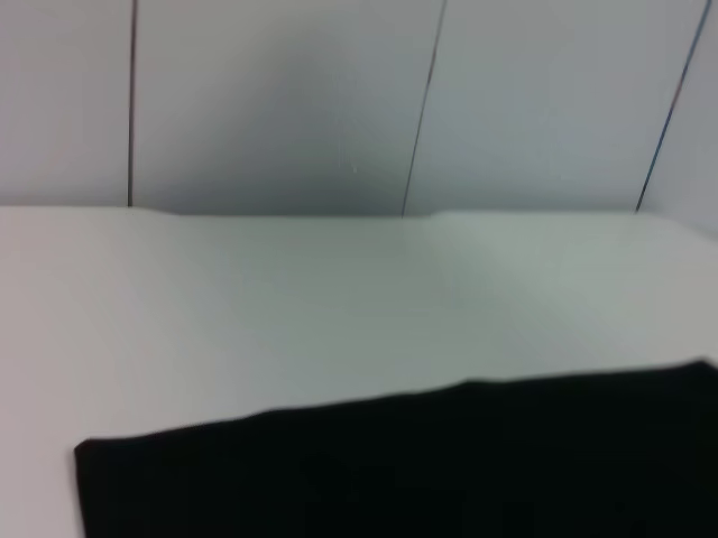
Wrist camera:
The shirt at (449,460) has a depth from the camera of 427 mm.
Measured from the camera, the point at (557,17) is 833 mm away.
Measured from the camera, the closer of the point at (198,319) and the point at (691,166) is the point at (198,319).
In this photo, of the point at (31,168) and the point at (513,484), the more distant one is the point at (31,168).
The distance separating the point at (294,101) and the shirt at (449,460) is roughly 473 mm.
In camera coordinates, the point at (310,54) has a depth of 744 mm.
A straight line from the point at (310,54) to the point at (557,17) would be 314 mm long.
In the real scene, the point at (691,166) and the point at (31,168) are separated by 841 mm, point to point.
